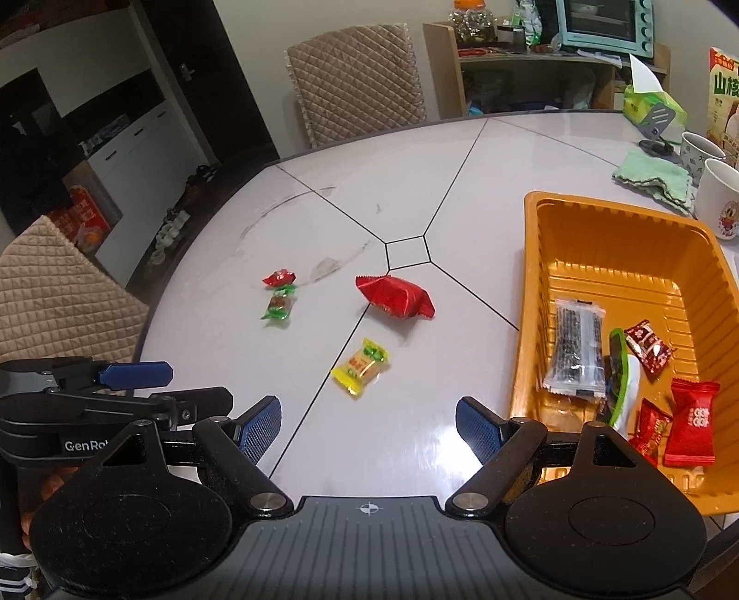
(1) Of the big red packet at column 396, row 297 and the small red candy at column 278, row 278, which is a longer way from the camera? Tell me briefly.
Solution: The small red candy is the more distant one.
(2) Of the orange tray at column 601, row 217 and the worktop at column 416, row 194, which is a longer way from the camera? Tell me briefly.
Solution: The worktop is the more distant one.
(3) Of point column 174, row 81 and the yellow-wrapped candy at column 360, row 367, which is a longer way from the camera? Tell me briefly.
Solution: Point column 174, row 81 is the more distant one.
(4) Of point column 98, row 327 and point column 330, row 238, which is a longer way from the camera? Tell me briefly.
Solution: Point column 98, row 327 is the more distant one.
